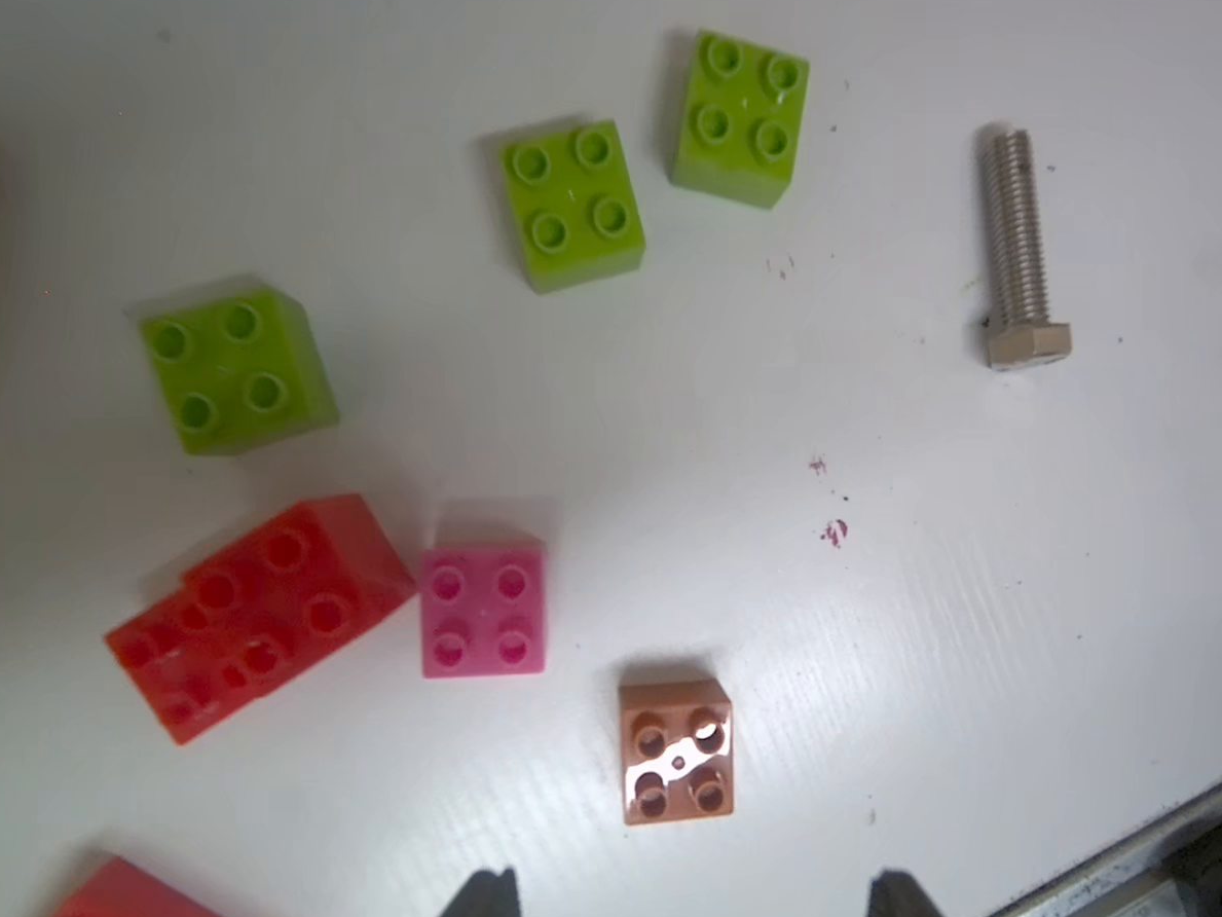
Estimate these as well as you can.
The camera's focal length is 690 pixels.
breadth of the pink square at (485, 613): 31 millimetres
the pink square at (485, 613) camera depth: 181 millimetres
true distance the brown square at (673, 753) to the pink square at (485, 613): 63 millimetres
